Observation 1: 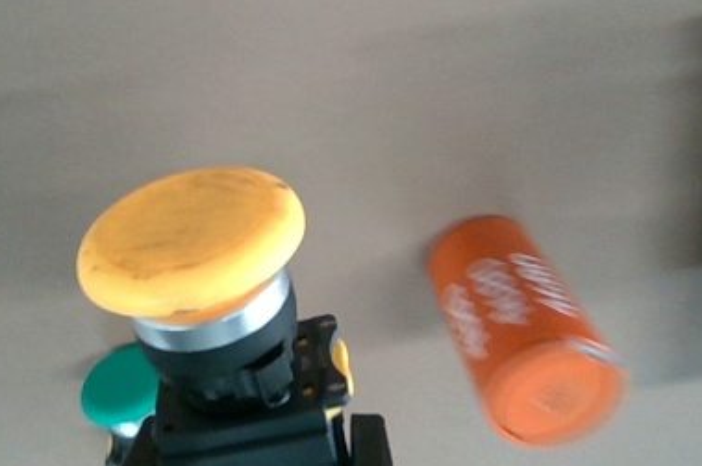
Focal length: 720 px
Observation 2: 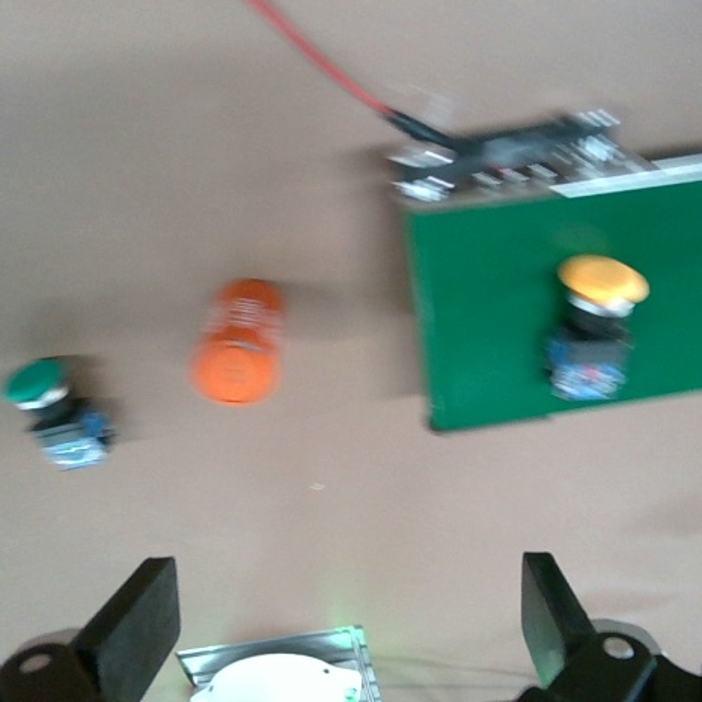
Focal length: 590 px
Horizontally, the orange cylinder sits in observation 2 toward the left.
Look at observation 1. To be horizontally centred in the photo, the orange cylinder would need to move left.
